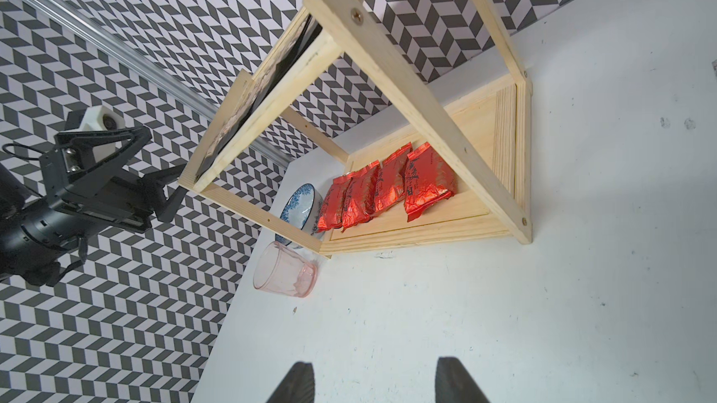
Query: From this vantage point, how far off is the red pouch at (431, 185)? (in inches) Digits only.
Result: 11
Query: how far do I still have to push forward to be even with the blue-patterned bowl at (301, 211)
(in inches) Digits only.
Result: 15
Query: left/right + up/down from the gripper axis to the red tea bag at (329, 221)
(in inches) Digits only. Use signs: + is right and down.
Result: [-1, 4]
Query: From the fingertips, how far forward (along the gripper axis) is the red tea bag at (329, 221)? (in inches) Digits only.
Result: 12
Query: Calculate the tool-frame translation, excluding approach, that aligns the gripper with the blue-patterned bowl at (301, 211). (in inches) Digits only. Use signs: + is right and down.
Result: [-4, 6]
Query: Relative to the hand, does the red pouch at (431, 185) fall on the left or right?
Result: right
